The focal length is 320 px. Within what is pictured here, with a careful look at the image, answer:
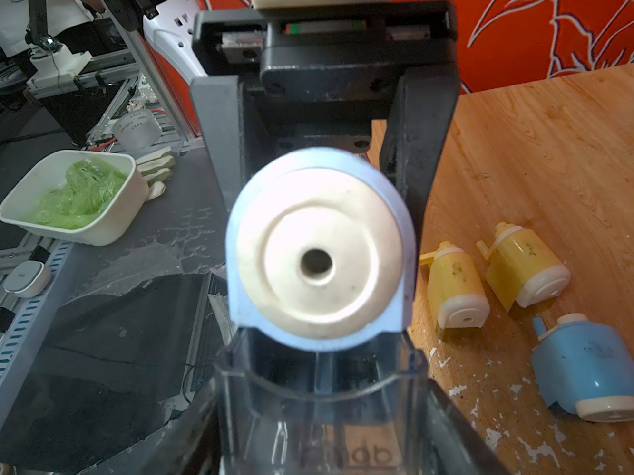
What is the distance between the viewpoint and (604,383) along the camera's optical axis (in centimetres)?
26.4

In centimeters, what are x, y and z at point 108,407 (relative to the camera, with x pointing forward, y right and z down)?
(41.2, -25.7, 19.5)

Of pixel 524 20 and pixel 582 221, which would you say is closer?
pixel 582 221

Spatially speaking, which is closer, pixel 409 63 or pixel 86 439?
pixel 409 63

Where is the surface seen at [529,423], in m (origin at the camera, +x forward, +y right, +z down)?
(0.325, 0.212, 0.171)

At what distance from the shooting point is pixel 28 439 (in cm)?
40.9

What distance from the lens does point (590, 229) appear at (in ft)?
1.403

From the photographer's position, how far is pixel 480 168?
522mm

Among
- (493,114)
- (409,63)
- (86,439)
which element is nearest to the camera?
(409,63)

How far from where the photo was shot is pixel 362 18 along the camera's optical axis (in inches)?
4.42

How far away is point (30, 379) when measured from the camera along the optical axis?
45.4 cm

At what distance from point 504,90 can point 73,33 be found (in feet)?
4.203

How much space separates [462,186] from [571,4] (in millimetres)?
432

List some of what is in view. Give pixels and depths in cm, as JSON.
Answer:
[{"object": "shavings", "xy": [532, 451], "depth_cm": 31.3}, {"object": "table", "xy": [591, 185], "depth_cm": 46.5}, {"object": "loose blue sharpener", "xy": [586, 373], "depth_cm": 27.2}, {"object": "yellow sharpener", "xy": [455, 289], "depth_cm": 32.7}]

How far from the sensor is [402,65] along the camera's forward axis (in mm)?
109

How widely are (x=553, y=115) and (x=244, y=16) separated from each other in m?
0.653

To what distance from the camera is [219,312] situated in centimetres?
45.7

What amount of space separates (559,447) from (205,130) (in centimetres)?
40.1
